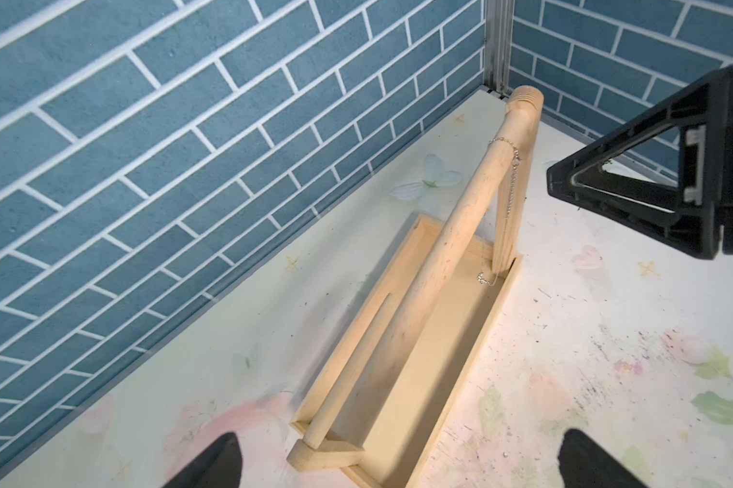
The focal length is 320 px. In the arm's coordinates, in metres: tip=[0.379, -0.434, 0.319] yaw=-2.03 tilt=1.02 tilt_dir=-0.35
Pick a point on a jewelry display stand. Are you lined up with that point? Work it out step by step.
Jewelry display stand: at (447, 253)
Where the gripper would land if lowered straight down: (448, 453)
Offset right in the picture ≈ 0.017 m
Offset up in the picture ≈ 0.089 m
Picture right, in the arm's axes = (cos(yaw), sin(yaw)) = (cos(-2.03), sin(-2.03)) = (-0.443, -0.896)
Picture up, in the arm's axes = (-sin(yaw), cos(yaw)) = (0.896, -0.443)
Move = offset right × picture right + offset up × picture up = 0.017 × (-0.443, -0.896) + 0.089 × (0.896, -0.443) = (0.072, -0.055) m
Target = tip + move = (0.379, -0.434) + (0.072, -0.055) = (0.451, -0.489) m
Distance to move = √(0.072² + (-0.055)²) = 0.091 m
Lined up (within 0.02 m)? 0.091 ≥ 0.02, so no
